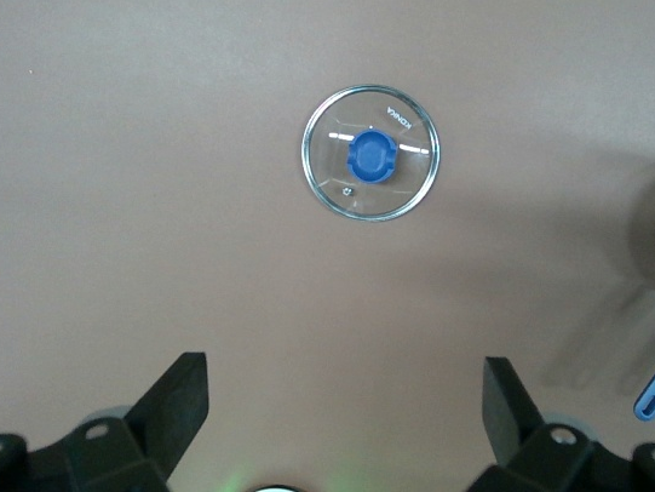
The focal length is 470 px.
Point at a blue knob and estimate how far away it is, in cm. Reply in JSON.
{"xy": [373, 149], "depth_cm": 53.8}
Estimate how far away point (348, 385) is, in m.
0.647
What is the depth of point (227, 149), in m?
0.589
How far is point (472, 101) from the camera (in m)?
0.589
